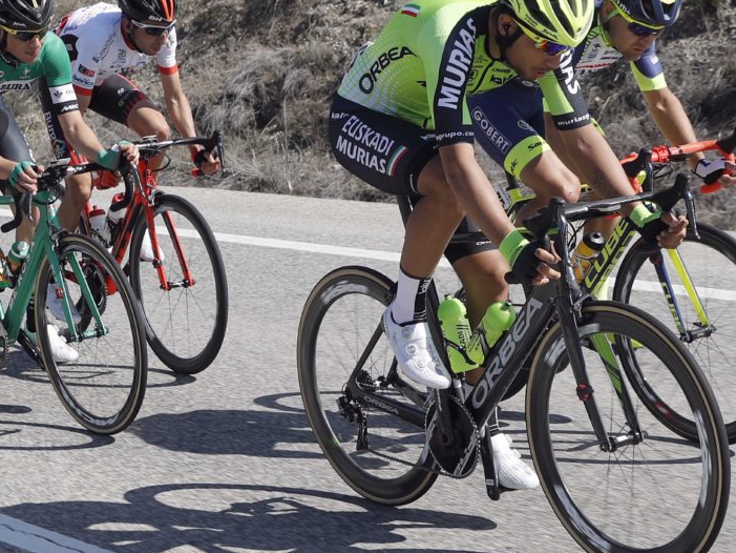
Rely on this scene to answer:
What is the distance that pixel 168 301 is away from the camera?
12270 millimetres

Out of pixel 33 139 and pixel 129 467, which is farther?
pixel 33 139

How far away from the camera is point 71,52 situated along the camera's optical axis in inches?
512

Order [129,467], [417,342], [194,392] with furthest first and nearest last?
[194,392]
[129,467]
[417,342]

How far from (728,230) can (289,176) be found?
603cm

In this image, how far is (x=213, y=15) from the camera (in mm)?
36458

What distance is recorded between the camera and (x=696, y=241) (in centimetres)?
960

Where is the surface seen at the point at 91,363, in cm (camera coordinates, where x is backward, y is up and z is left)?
(-1123, -42, 133)

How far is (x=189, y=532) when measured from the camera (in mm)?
8221

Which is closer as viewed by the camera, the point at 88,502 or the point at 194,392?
the point at 88,502

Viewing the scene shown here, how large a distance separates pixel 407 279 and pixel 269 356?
4117mm

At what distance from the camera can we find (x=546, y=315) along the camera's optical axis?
719 centimetres

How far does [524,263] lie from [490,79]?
6.92 ft

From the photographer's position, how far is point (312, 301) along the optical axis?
8850 millimetres

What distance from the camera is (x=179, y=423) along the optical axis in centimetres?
1048

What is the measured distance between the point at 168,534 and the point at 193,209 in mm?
3722

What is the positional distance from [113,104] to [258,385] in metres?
2.88

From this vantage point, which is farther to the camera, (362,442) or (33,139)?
(33,139)

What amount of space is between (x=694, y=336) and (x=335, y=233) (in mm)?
7342

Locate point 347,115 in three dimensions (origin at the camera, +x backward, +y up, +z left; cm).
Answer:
(-904, 63, 8)

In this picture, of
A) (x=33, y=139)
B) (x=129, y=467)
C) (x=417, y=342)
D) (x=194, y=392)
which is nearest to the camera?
(x=417, y=342)

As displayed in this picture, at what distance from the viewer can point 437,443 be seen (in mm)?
8012

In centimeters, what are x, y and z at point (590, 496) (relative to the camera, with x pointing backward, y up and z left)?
(-726, -68, -69)
